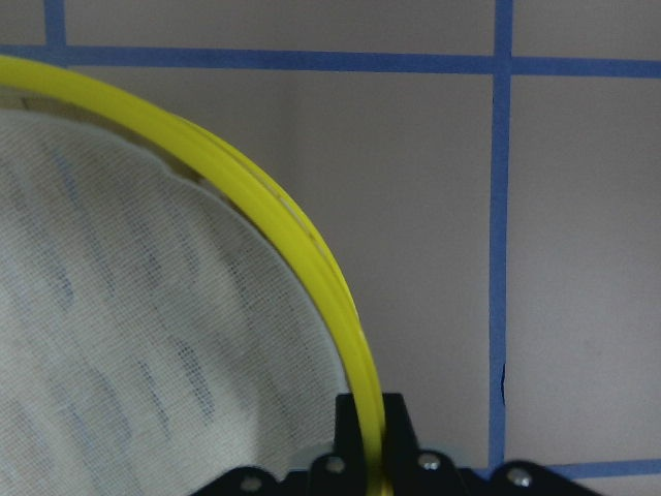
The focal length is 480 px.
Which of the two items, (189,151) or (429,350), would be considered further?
(429,350)

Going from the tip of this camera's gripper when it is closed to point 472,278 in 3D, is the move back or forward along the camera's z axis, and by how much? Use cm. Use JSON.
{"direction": "forward", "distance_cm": 11.0}

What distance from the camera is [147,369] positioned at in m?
0.17

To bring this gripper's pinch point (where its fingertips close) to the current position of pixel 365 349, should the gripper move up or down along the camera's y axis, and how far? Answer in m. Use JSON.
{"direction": "up", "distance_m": 0.032}

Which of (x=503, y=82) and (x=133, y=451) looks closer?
(x=133, y=451)

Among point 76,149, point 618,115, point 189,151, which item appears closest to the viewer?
point 189,151

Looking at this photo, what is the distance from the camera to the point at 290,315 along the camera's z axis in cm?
15.5

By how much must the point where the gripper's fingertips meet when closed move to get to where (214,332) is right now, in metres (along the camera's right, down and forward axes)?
(-0.052, -0.030, 0.003)

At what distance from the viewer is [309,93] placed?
0.832 feet

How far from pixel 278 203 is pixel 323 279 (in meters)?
0.02

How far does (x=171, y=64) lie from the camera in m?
0.25

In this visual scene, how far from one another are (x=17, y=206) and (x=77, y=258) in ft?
0.08

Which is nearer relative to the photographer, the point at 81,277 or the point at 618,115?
the point at 81,277

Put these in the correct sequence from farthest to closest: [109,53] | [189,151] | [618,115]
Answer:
[618,115]
[109,53]
[189,151]

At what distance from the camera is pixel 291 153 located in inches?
10.08

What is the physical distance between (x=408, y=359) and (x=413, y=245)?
65 mm

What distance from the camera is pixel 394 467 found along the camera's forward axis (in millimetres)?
115

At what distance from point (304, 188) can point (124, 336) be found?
0.13 m

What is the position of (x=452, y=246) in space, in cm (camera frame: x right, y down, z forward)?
(6.5, 0.1, 26.7)

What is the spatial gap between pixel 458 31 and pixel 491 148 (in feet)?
0.21

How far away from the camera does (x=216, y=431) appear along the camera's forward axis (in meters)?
0.17

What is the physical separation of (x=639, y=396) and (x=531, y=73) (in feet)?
0.66

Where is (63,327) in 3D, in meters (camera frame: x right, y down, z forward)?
(-0.093, 0.028, 0.162)

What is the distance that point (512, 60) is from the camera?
10.23 inches

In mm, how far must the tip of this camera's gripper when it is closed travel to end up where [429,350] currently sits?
120

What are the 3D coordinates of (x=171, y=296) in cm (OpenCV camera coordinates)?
(-5.6, 1.7, 16.2)

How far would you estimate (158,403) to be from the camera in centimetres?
16.6
